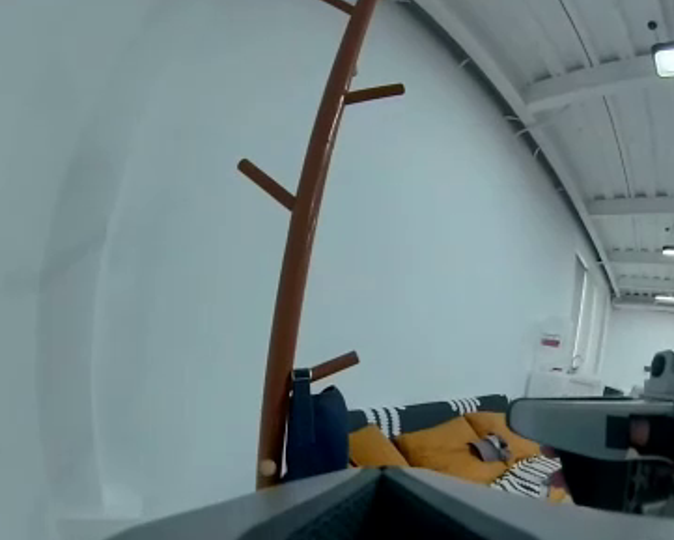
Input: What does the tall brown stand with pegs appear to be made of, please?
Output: It appears to be made of wood.
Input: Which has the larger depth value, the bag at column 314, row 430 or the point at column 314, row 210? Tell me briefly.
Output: The point at column 314, row 210, I'd say.
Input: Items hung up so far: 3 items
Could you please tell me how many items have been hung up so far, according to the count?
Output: 3 items
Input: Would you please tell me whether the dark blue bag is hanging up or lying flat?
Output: The dark blue bag is hanging up.
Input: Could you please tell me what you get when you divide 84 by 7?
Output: 12
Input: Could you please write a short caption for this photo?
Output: A tilted view of a bright room with a brown coat stand by a pale wall and colourful cushions behind it.
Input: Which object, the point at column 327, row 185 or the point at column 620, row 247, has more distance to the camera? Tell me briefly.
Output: Farther: the point at column 620, row 247
